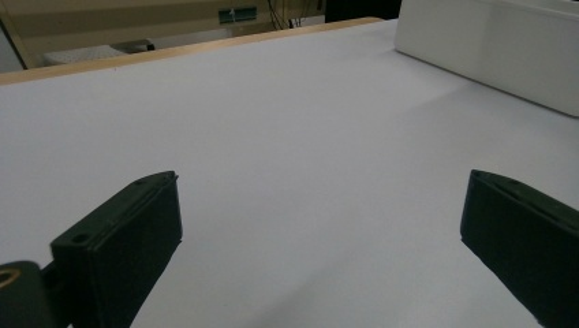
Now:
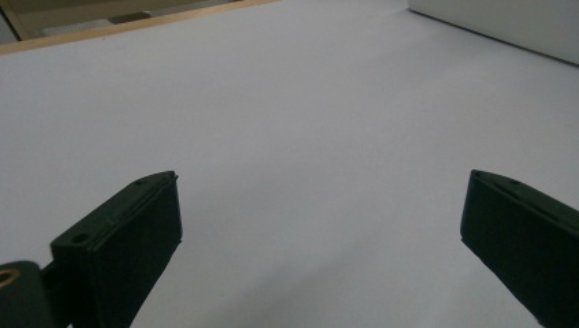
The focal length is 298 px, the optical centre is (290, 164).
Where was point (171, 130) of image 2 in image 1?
[178, 157]
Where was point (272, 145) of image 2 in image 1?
[271, 173]
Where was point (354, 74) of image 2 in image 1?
[346, 109]
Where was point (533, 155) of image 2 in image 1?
hidden
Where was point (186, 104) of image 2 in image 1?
[191, 133]
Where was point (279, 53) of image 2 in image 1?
[277, 88]
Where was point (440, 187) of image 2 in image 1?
[423, 215]
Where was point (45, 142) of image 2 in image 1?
[60, 166]
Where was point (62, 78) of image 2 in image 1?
[75, 105]
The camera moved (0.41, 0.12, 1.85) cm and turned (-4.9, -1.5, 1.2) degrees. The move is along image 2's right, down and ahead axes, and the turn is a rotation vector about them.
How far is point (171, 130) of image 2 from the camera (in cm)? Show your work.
Same point in image 1: (178, 157)
Lens distortion: small
With the camera's turn undone = (178, 157) rotated by (4.9, 1.5, -1.2) degrees = (186, 134)
Disparity in x = 186 - 171 = 15 px
Pixels from centre = 186 - 290 = -104 px
Depth = (focal length * move right - pixels from centre * move ahead) / disparity = (298 * 0.41 - (-104) * 1.85) / 15 = (122.18 - (-192.4)) / 15 = 314.58 / 15 = 21.0 cm
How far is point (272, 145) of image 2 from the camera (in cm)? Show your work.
Same point in image 1: (271, 173)
Lens distortion: small
With the camera's turn undone = (271, 173) rotated by (4.9, 1.5, -1.2) degrees = (279, 148)
Disparity in x = 279 - 272 = 7 px, too small to triangulate
Estimated depth ~ 20.6 cm
